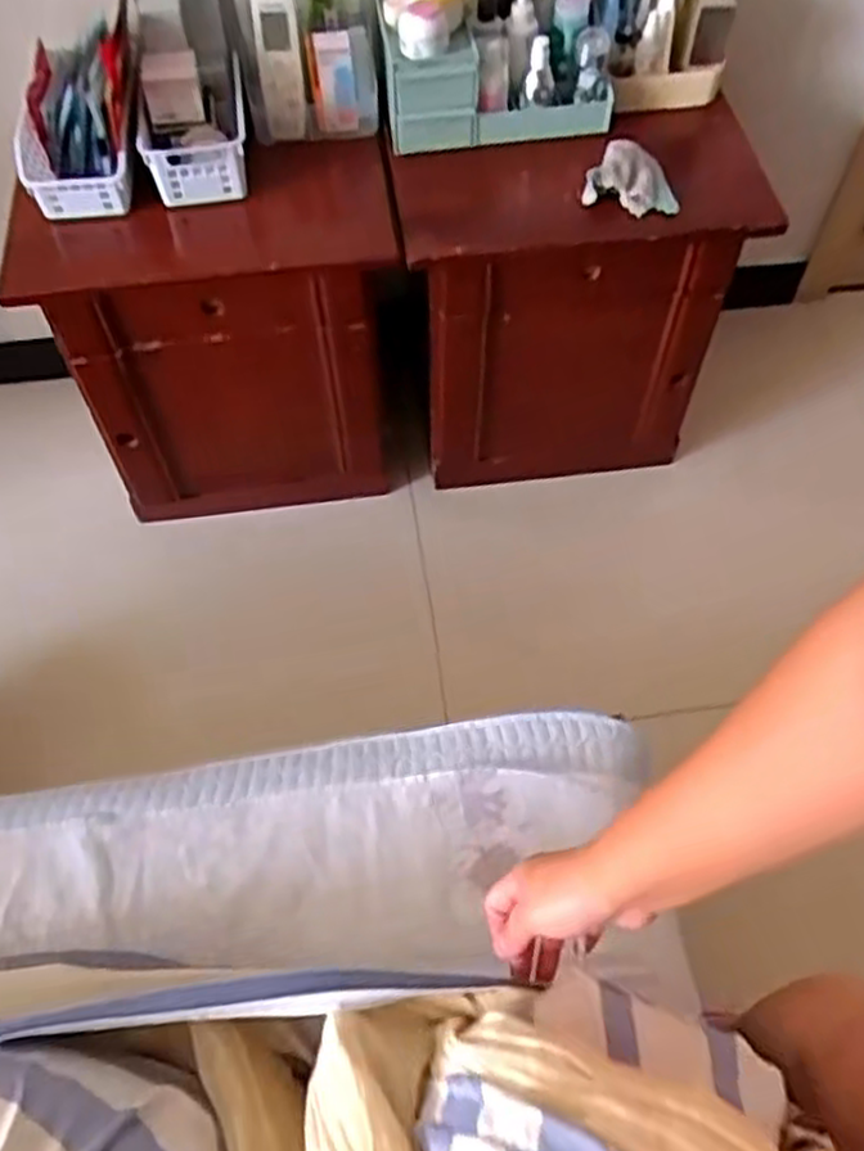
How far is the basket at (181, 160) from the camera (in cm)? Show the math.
Edge pixels: (233, 54), (232, 201)
True size ≈ 18.1 cm
Apparent size = √((233 - 232)² + (201 - 54)²) = 147 px
Focal length ≈ 900 px
Distance = focal length × true size / apparent size = 900 × 18.1 / 147 = 110.8 cm
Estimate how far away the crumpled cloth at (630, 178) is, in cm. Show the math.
Edge pixels: (580, 202), (678, 202)
True size ≈ 11.9 cm
Apparent size = 678 - 580 = 98 px
Distance = focal length × true size / apparent size = 900 × 11.9 / 98 = 109.3 cm
